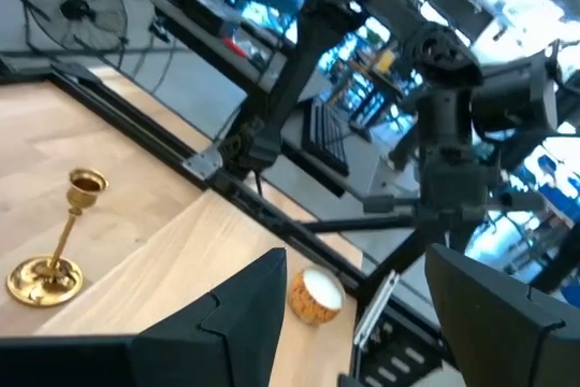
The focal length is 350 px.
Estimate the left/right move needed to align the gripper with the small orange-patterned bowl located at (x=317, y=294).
Probably 1.6 centimeters left.
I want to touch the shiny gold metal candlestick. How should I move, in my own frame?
I'd say 31.7 centimeters left, 16.1 centimeters down and 22.9 centimeters forward.
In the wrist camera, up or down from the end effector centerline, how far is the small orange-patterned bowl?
Nudge it 16.7 centimeters down.
